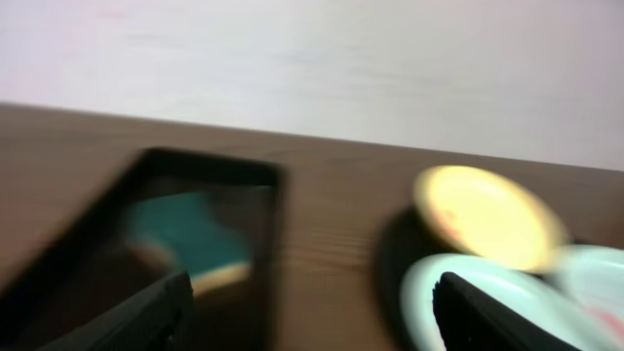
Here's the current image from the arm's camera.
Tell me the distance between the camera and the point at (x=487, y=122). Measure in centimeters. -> 69.1
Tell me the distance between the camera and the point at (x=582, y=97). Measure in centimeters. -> 70.3
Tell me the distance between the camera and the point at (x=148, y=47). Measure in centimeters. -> 49.7
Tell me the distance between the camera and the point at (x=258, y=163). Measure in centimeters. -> 41.9
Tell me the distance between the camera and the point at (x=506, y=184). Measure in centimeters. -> 47.4
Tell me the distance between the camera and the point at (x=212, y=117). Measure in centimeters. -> 57.3
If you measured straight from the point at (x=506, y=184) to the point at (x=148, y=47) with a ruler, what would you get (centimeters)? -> 59.3
